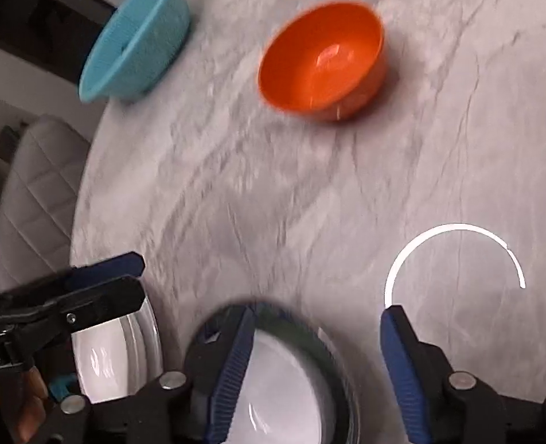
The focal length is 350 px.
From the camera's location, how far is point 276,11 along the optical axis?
0.368 metres

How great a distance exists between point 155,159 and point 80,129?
184.8 cm

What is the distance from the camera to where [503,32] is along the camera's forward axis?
0.649 ft

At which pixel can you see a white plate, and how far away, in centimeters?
[113, 360], 38.1 centimeters

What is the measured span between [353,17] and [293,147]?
0.401ft

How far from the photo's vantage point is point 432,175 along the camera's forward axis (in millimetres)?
215

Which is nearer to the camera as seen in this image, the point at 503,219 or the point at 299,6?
the point at 503,219

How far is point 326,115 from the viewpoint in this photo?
0.779 feet

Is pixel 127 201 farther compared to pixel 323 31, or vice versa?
pixel 127 201

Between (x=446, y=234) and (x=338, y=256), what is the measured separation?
0.078 meters

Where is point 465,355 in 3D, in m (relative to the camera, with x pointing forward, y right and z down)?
(0.176, 0.113, 0.081)

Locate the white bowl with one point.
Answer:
(279, 417)

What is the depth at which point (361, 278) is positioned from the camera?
0.231m

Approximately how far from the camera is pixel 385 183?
0.235 m

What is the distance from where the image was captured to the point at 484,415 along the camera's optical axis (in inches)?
2.25

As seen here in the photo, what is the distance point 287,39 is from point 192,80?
7.91 inches

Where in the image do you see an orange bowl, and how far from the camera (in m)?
(323,55), 0.282 m

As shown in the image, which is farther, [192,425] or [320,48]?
[320,48]

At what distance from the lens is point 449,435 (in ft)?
0.194

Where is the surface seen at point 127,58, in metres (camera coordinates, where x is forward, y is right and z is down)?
(0.407, -0.200, -0.216)
